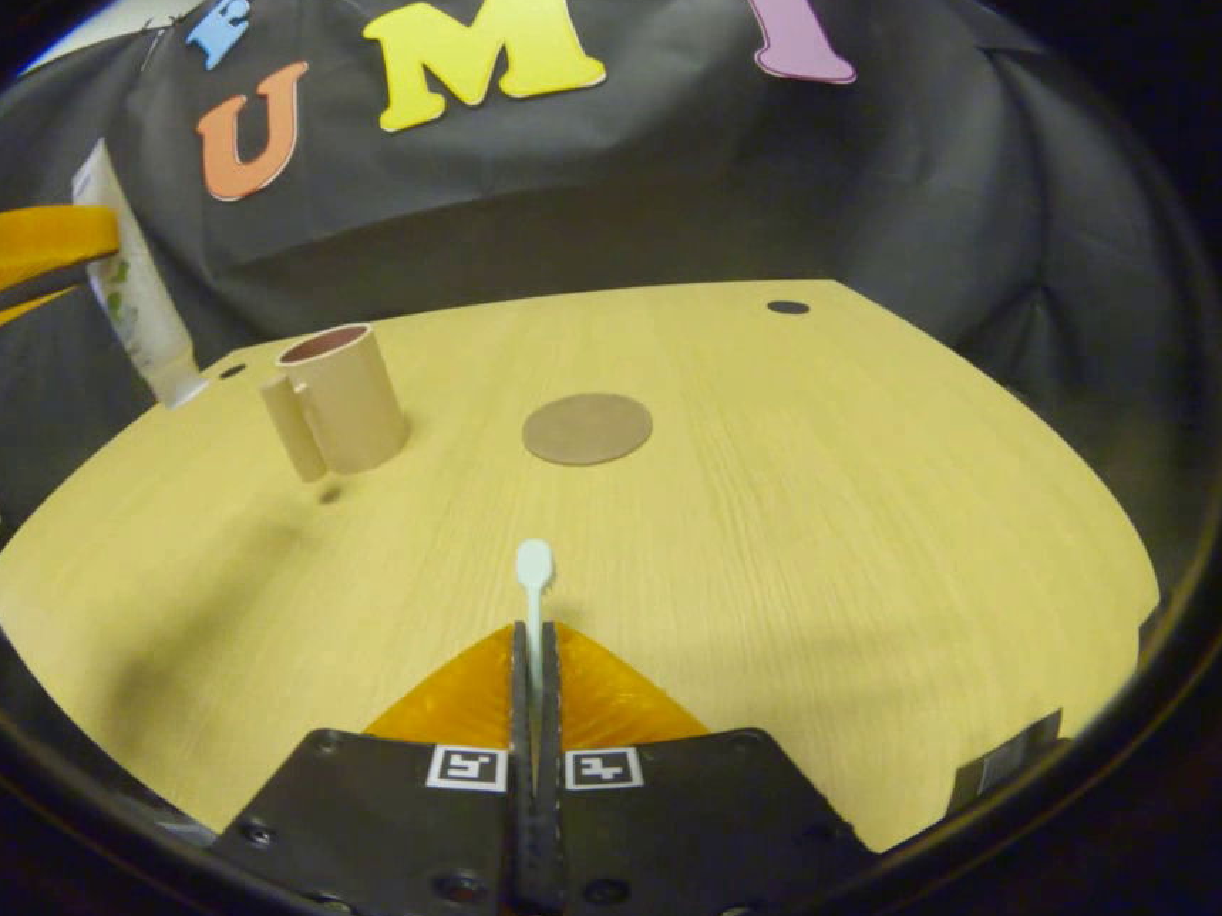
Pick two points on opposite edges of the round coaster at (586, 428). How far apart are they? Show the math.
Physical size ≈ 9.5 cm
Edges: (522, 429), (650, 429)
Apparent size = 650 - 522 = 128 px
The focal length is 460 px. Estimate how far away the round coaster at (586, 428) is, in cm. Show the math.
Depth = focal length · physical size / apparent size = 460 · 9.5 / 128 = 34.1 cm
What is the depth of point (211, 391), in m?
0.595
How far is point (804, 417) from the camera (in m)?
0.302
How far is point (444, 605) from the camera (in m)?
0.209
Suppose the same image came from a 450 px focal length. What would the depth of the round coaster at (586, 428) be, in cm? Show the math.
Depth = focal length · physical size / apparent size = 450 · 9.5 / 128 = 33.4 cm
